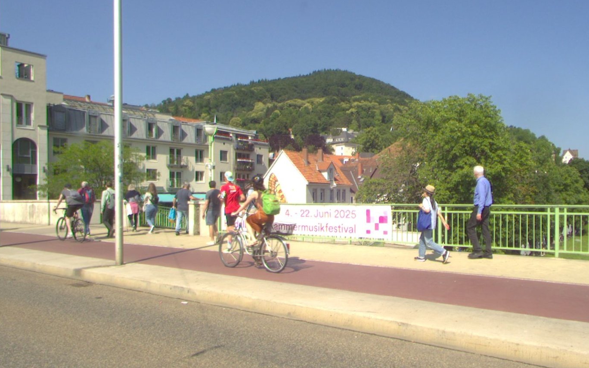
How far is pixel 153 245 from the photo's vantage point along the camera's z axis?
11.8 meters

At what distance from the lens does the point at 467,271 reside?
276 inches

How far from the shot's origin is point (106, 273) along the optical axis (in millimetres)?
8070

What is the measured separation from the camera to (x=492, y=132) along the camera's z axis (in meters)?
28.3

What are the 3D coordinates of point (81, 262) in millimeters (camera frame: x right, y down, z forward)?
(-4361, 1578, 9285)

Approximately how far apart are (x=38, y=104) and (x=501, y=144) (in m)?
42.2

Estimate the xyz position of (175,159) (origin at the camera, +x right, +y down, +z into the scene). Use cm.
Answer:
(-1452, -288, 5444)

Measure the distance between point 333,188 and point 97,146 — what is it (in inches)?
1108

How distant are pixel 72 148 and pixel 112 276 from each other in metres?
34.5

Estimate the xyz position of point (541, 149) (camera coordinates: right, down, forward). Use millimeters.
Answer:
(33690, -4544, 54457)

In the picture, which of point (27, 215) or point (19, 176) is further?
point (19, 176)

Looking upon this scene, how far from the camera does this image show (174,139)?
54.6 meters

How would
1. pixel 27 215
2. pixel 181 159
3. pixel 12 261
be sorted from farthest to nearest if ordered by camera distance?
1. pixel 181 159
2. pixel 27 215
3. pixel 12 261

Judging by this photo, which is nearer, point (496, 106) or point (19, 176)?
point (496, 106)

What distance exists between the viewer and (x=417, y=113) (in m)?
33.6

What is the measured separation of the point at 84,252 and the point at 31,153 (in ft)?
127

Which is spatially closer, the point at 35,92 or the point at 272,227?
the point at 272,227

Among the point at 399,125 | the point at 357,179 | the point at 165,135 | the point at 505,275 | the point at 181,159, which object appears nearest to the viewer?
the point at 505,275

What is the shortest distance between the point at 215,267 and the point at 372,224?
13.9 feet

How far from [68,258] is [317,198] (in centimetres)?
4386

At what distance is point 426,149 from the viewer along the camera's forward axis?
3380 centimetres

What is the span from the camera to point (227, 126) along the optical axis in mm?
64611

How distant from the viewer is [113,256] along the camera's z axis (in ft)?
32.8
